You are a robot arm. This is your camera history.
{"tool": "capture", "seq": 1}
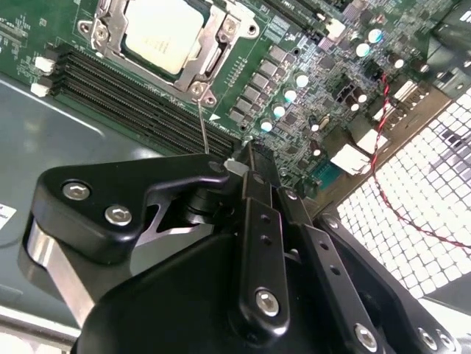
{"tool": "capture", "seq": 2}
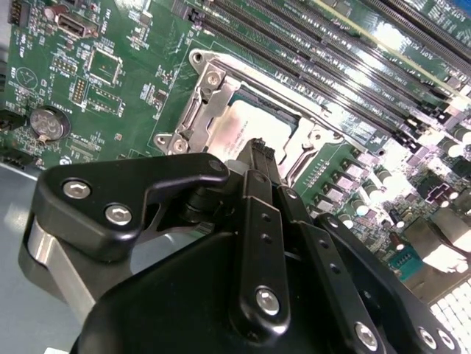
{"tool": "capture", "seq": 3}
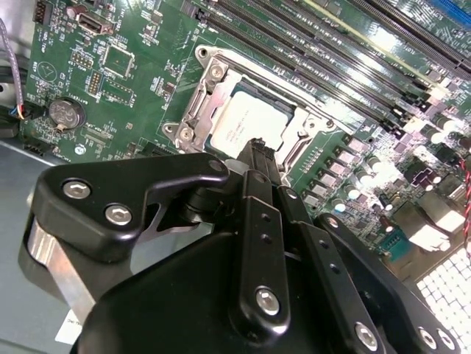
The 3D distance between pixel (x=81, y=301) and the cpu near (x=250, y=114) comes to 0.145 meters.
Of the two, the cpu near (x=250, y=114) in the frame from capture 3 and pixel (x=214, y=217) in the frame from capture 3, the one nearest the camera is pixel (x=214, y=217) in the frame from capture 3.
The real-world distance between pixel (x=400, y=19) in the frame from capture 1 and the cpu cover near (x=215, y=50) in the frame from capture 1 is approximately 0.115 meters.
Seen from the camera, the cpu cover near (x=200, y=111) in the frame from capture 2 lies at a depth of 0.168 meters.
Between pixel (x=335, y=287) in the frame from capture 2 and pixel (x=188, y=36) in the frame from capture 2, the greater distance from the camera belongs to pixel (x=188, y=36) in the frame from capture 2.
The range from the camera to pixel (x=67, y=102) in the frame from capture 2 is 0.175 meters.
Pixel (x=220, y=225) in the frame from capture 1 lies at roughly 0.111 meters from the camera.
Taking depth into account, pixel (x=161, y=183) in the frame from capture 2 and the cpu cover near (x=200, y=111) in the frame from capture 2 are 0.088 meters apart.
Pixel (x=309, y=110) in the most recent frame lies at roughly 0.189 meters from the camera.
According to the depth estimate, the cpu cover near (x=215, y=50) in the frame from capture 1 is 0.187 meters from the camera.
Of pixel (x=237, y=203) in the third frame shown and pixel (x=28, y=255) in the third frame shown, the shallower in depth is pixel (x=28, y=255) in the third frame shown.
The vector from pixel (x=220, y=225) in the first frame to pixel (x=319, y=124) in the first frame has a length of 0.137 meters.
